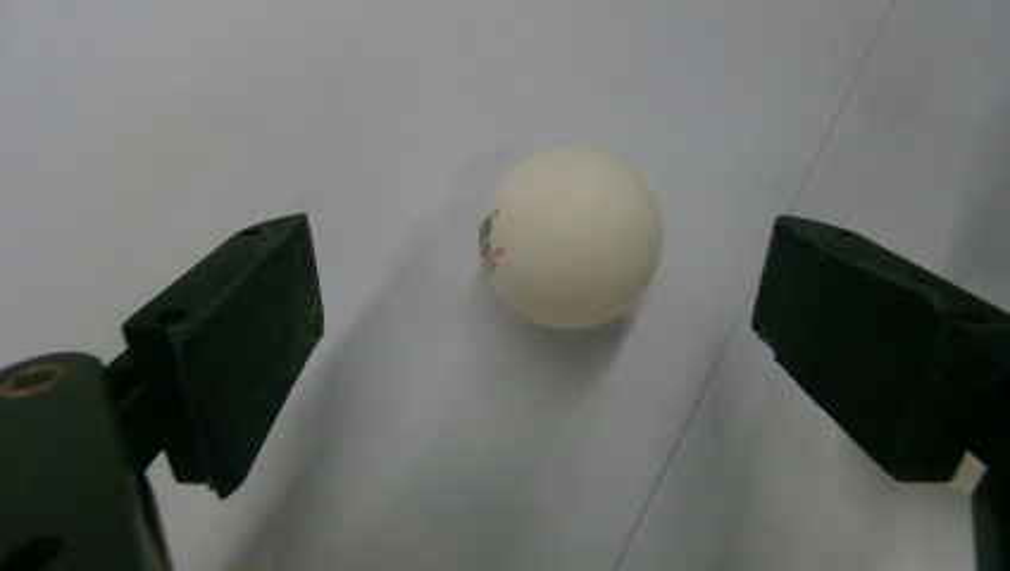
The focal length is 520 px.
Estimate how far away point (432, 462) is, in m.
0.113
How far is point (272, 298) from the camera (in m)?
0.084
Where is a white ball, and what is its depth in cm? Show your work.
Pixel: (572, 220)
Edges: (482, 237), (661, 237)
Apparent size = 661 − 482 = 179 px
True size ≈ 3.7 cm
Distance from the camera = focal length × true size / apparent size = 520 × 3.7 / 179 = 10.7 cm
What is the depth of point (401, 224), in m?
0.133
